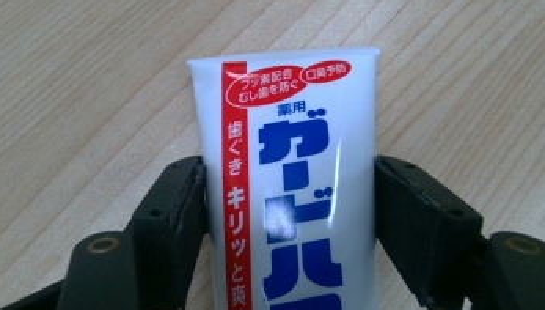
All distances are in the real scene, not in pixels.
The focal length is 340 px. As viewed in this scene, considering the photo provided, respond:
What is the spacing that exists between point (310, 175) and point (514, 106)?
0.088 m

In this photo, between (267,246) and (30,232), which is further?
(30,232)

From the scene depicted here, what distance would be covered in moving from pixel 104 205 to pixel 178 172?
0.046 metres

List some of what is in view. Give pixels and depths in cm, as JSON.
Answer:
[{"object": "tube", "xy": [289, 210], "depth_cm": 8.1}]

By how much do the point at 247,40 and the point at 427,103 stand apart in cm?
6.7

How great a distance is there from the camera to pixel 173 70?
0.119 metres

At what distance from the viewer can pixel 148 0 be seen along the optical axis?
12.1 cm

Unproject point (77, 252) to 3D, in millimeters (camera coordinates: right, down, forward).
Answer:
(-36, 18, 61)

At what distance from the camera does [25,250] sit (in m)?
0.110

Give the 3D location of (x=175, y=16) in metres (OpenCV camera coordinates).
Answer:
(-0.035, -0.050, 0.121)

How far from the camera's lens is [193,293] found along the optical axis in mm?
111

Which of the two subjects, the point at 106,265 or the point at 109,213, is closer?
the point at 106,265

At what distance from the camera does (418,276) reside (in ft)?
0.249

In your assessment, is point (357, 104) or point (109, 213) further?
point (109, 213)

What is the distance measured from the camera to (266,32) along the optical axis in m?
0.122

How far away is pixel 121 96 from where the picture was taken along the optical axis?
117mm

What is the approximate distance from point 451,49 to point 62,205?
0.479ft

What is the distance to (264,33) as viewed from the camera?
12.2 centimetres
